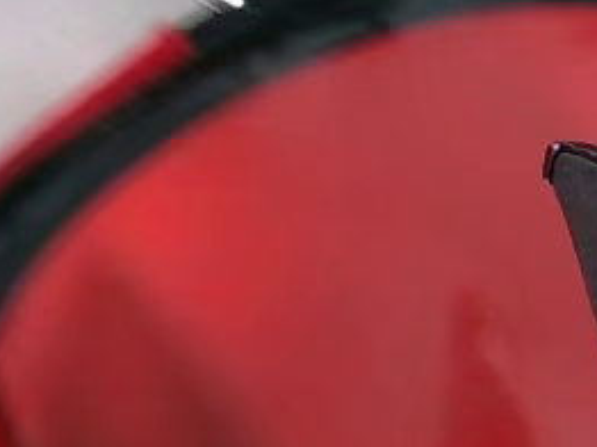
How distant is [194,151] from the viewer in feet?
0.46

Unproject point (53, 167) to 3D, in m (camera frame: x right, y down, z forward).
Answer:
(-0.037, -0.008, 0.132)

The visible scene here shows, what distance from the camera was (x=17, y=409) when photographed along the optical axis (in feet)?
0.39

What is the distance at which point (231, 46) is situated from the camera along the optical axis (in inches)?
5.66

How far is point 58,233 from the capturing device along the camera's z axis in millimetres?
130

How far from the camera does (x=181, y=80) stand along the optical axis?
141 millimetres

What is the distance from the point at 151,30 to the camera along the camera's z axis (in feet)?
0.54

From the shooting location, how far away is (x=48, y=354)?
12.4 centimetres

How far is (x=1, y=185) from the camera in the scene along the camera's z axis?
13.0 cm

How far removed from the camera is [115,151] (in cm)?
13.5
